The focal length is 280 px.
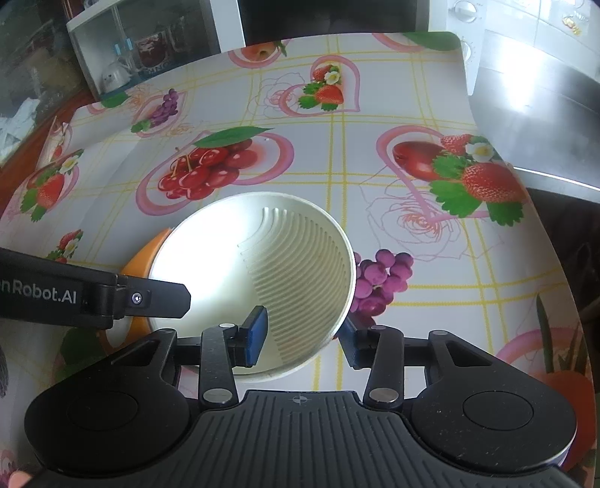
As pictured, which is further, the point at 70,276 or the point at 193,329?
the point at 193,329

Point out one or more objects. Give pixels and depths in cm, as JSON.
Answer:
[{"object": "bowl", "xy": [224, 270], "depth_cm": 16.3}]

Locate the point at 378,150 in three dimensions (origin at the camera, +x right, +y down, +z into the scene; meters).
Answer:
(0.082, -0.106, 0.281)

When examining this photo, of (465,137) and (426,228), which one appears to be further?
(465,137)

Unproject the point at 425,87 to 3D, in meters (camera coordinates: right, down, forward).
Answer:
(0.170, -0.223, 0.315)

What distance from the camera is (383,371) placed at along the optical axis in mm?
68

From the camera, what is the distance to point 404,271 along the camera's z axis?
7.68 inches

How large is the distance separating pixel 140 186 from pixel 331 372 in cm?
28.5

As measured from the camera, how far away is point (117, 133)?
0.376 meters

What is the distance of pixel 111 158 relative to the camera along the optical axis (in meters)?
0.338

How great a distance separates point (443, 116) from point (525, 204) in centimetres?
17.4

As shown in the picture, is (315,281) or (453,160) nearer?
(315,281)

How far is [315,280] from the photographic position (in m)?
0.143

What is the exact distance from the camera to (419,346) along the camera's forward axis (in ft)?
0.278

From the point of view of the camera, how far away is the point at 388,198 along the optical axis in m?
0.239

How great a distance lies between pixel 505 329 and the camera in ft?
0.508

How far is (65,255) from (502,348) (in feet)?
1.368

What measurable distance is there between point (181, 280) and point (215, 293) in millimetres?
22
